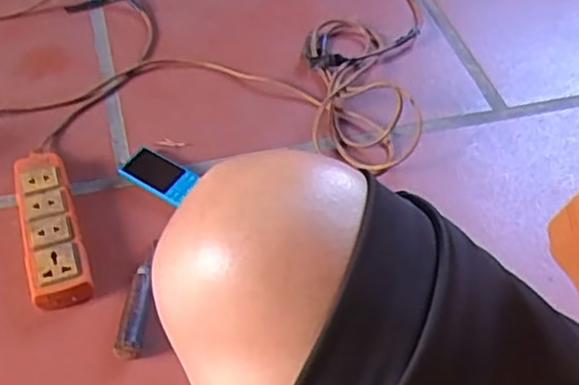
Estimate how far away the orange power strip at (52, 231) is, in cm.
74.3
